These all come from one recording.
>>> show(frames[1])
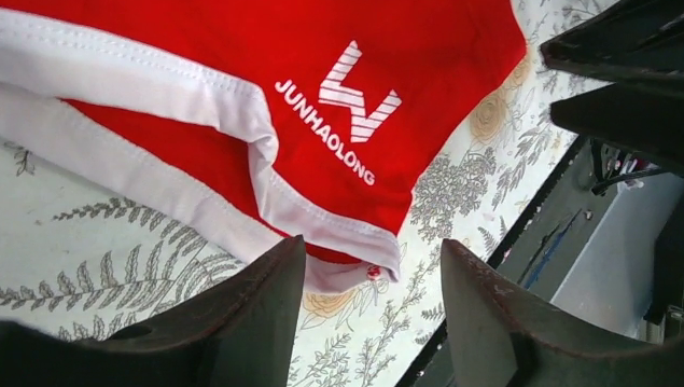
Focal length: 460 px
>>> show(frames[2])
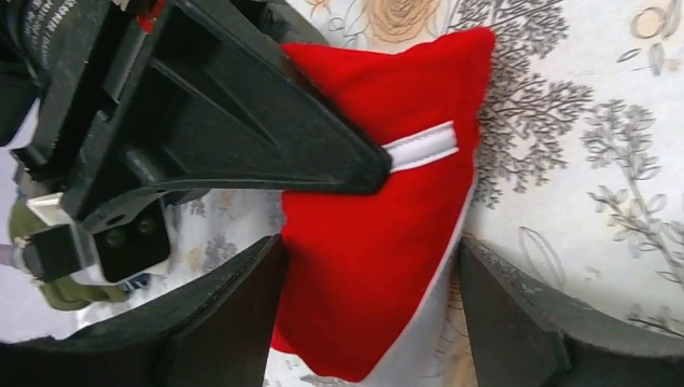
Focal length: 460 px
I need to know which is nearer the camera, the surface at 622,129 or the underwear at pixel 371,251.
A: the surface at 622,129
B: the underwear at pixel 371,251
A
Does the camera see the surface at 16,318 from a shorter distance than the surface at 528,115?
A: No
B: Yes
A
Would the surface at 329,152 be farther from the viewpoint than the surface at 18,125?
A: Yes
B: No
B
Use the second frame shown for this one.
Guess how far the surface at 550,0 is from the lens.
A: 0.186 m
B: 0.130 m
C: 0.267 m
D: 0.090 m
B
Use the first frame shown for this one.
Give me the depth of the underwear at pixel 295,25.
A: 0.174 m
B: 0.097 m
A
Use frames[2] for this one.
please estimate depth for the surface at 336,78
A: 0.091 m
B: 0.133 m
B
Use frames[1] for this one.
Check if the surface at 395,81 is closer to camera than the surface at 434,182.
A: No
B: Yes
B
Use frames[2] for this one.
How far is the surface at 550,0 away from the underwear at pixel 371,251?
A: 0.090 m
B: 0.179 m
A
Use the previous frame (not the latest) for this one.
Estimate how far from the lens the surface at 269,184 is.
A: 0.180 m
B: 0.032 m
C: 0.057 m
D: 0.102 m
A
